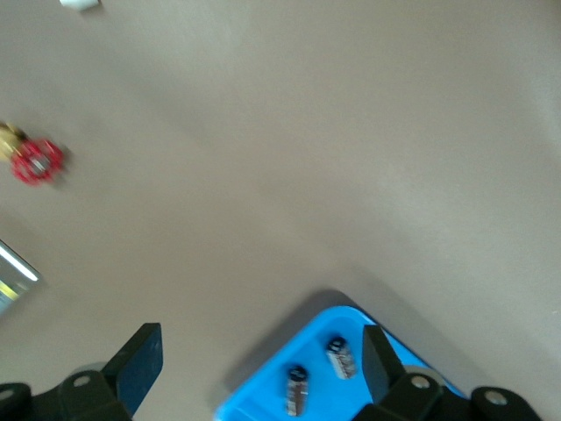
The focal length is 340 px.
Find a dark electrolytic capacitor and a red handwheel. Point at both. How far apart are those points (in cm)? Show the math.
Dark electrolytic capacitor: at (339, 354), depth ≈ 43.3 cm
Red handwheel: at (38, 160), depth ≈ 35.1 cm
Offset across the image ≈ 40.4 cm
Depth offset = 43.3 - 35.1 = 8.2 cm
Straight-line distance = √(offset across the image² + depth offset²) = √(40.4² + 8.2²) = 41.2 cm
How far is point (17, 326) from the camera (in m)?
0.448
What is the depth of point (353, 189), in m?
0.398
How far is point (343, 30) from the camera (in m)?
0.349
